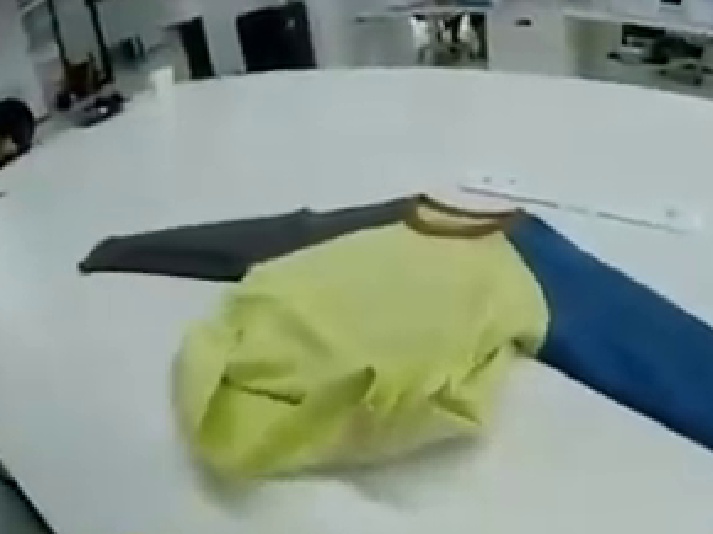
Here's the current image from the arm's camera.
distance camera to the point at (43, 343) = 541 millimeters
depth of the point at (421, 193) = 652 millimeters
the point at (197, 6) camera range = 3253 millimeters
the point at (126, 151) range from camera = 1138 millimeters
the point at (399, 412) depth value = 318 millimeters
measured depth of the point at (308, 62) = 2939 millimeters
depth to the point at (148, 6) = 5205 millimeters
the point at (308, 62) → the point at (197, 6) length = 1111 millimeters
